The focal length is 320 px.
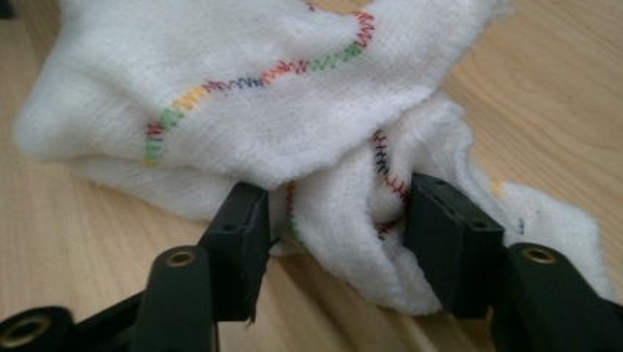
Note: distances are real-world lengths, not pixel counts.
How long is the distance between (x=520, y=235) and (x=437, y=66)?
53 mm

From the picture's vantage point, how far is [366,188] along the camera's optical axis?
0.078m

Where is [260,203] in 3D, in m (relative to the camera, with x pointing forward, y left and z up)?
(0.076, 0.012, -0.006)

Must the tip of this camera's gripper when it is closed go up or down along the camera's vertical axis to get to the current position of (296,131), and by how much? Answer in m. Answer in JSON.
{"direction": "up", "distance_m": 0.018}

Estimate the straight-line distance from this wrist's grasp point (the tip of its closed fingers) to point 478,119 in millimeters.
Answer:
72

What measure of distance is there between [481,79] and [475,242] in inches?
4.28

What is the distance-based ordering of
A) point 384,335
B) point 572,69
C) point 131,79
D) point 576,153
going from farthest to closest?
point 572,69
point 576,153
point 384,335
point 131,79

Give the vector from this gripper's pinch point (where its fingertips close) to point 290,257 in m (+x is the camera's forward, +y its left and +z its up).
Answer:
(-0.008, 0.016, -0.020)

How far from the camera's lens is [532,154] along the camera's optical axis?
0.409ft

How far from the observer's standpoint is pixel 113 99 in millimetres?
78

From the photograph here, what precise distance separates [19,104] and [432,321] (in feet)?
0.634

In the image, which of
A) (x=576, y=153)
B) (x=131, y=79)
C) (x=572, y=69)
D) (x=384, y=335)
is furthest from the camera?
(x=572, y=69)

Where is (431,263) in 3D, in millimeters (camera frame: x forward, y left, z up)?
(77, -29, -21)

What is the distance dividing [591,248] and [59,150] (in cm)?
14.7

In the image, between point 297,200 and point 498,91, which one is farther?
point 498,91

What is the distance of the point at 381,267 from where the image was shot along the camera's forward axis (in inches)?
2.93

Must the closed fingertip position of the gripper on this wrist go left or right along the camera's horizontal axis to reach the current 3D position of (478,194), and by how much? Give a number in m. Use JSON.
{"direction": "right", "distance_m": 0.038}

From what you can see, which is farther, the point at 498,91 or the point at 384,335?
the point at 498,91

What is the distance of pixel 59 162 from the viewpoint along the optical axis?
0.314 feet

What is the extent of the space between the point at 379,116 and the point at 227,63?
0.042 m

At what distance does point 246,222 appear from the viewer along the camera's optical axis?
6.8 cm

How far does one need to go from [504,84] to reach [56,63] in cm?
16.6

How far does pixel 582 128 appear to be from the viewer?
130mm

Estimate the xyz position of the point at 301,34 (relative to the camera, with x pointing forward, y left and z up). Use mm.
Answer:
(83, 2, 37)

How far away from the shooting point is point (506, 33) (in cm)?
16.0

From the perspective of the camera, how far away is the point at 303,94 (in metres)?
0.085
